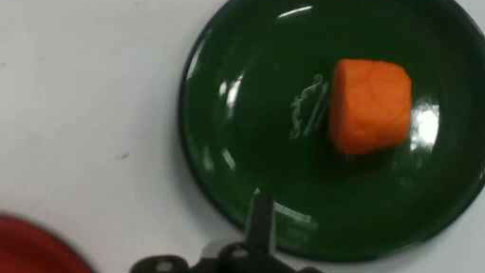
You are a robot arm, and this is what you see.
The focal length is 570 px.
Do you know how wide the orange block is?
Options: 10 cm | 6 cm
Answer:
6 cm
The orange block is how far from the camera?
Options: 18 cm | 4 cm | 36 cm | 9 cm
Answer:
36 cm
Along the viewing direction, how far away is the green plate?
Options: 63 cm | 42 cm | 96 cm | 146 cm
Answer:
42 cm
